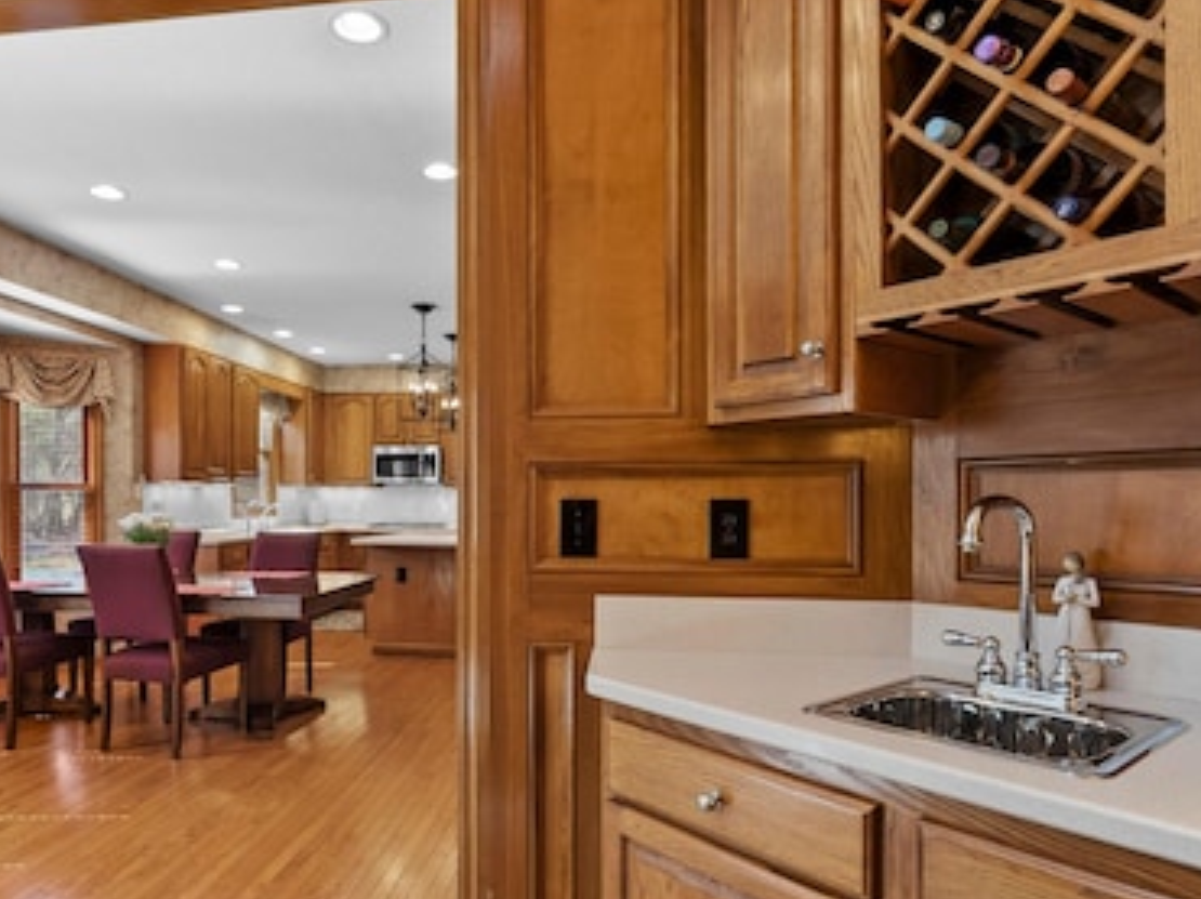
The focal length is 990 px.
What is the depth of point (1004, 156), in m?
1.45
